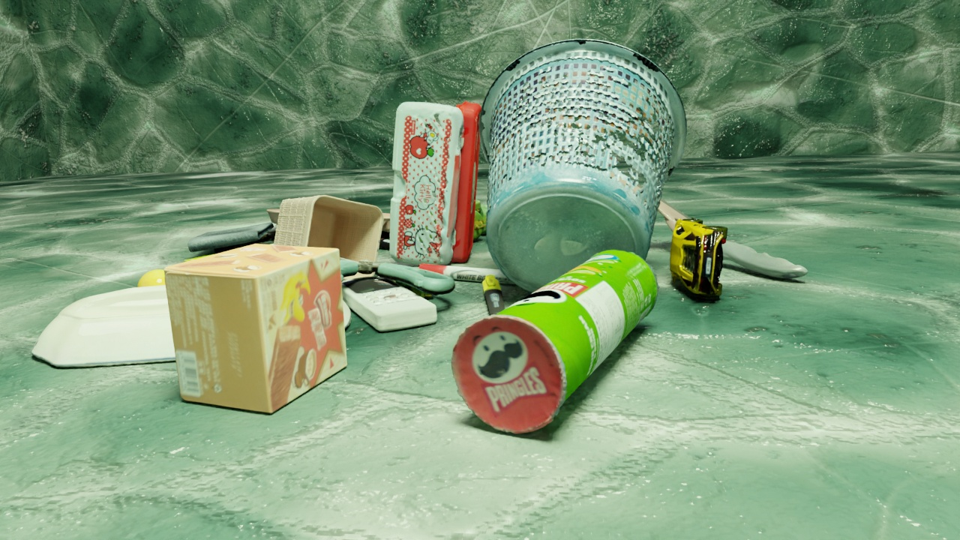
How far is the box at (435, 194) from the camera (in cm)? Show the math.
Edges: (436, 103), (428, 263)
Real size ≈ 20.2 cm
Apparent size = sqrt((436 - 428)^2 + (263 - 103)^2) = 160 px
Focal length ≈ 690 px
Depth = focal length * real size / apparent size = 690 * 20.2 / 160 = 87.1 cm
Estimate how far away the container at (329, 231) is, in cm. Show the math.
Edges: (276, 216), (380, 238)
Real size ≈ 12.4 cm
Apparent size = sqrt((380 - 276)^2 + (238 - 216)^2) = 106 px
Depth = focal length * real size / apparent size = 690 * 12.4 / 106 = 80.7 cm
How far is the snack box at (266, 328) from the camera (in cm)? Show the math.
Edges: (171, 328), (345, 328)
Real size ≈ 12.2 cm
Apparent size = 345 - 171 = 174 px
Depth = focal length * real size / apparent size = 690 * 12.2 / 174 = 48.4 cm
